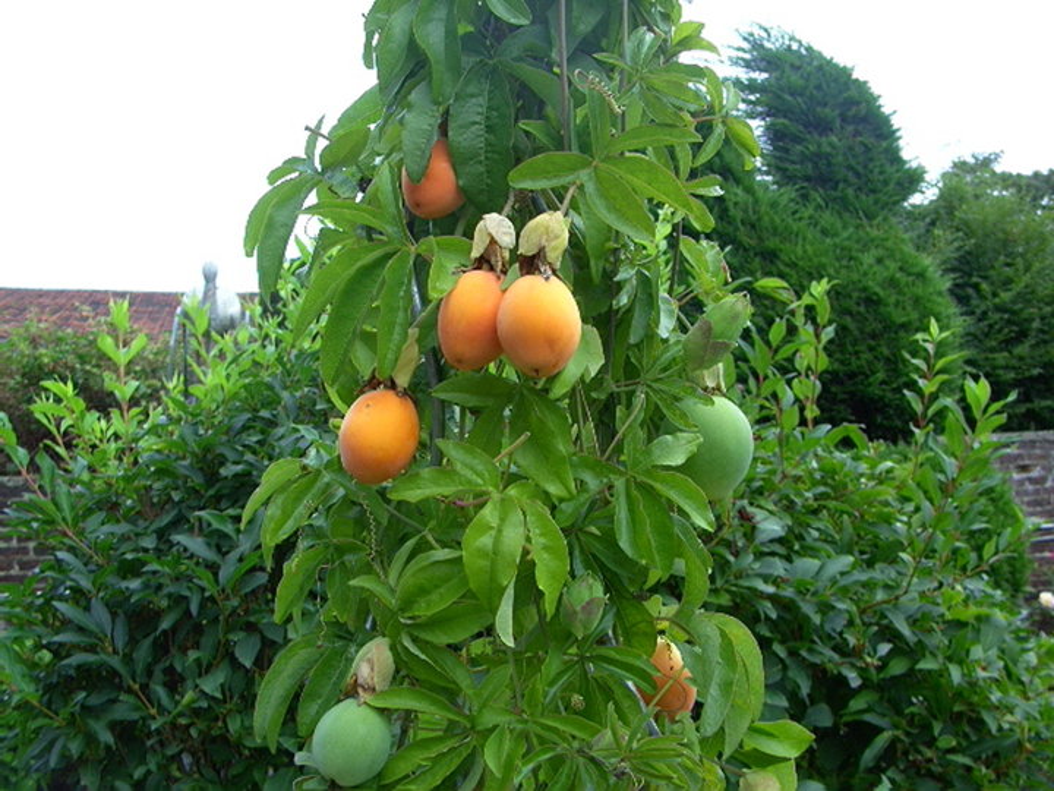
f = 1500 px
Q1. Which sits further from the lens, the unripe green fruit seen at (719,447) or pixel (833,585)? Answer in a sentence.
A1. Depth comparison of pixel (833,585) and the unripe green fruit seen at (719,447): the farther is pixel (833,585).

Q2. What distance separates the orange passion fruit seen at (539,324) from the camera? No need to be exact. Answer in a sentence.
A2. In this image, the depth of the orange passion fruit seen at (539,324) is roughly 81 cm.

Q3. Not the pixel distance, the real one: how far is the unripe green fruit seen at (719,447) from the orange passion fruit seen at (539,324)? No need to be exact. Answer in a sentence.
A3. The unripe green fruit seen at (719,447) and the orange passion fruit seen at (539,324) sit about 15 cm from each other.

